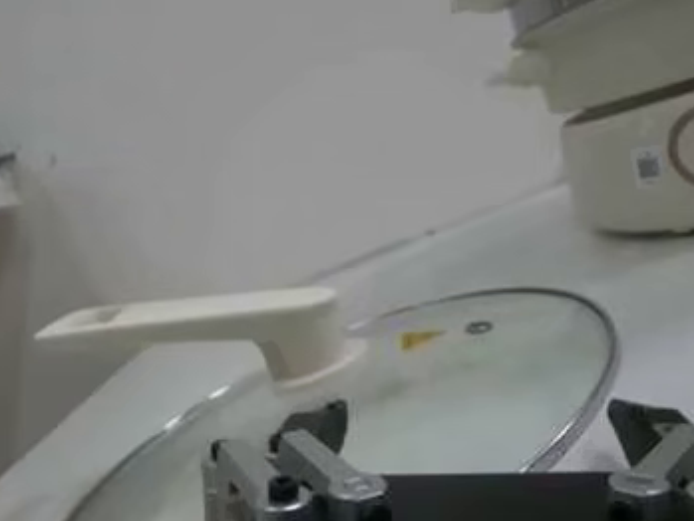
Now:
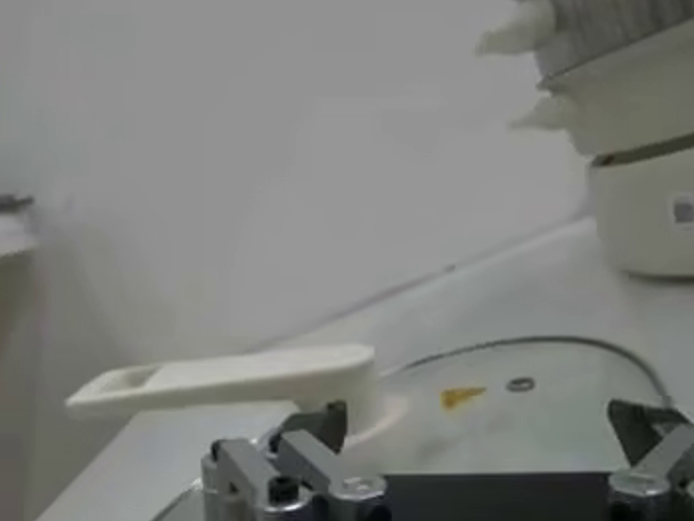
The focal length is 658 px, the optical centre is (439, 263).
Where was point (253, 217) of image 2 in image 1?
[235, 176]
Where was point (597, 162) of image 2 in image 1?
[569, 121]
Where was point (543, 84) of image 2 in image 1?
[517, 42]
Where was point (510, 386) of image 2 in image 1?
[468, 329]
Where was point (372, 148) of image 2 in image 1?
[355, 109]
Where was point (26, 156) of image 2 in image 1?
[8, 110]
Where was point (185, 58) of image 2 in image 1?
[168, 14]
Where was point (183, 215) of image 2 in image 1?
[166, 173]
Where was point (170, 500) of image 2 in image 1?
[142, 441]
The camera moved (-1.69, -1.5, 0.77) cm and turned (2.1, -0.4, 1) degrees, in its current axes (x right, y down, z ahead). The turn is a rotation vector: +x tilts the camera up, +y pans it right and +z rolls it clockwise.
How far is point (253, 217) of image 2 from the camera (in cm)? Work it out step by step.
In image 1: (235, 176)
Lens distortion: small
With the camera's turn undone = (235, 176) rotated by (-2.1, 0.4, -1) degrees = (240, 204)
Disparity in x = 240 - 253 = -13 px
Pixels from centre = 240 - 439 = -199 px
Depth = (focal length * move right - pixels from centre * move ahead) / disparity = (658 * (-1.69) - (-199) * 0.77) / (-13) = (-1112.02 - (-153.23)) / (-13) = -958.79 / (-13) = 73.8 cm
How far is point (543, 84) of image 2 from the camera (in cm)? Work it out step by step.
In image 1: (517, 42)
Lens distortion: small
With the camera's turn undone = (517, 42) rotated by (-2.1, 0.4, -1) degrees = (517, 67)
Disparity in x = 517 - 543 = -26 px
Pixels from centre = 517 - 439 = 78 px
Depth = (focal length * move right - pixels from centre * move ahead) / disparity = (658 * (-1.69) - 78 * 0.77) / (-26) = (-1112.02 - 60.06) / (-26) = -1172.08 / (-26) = 45.1 cm
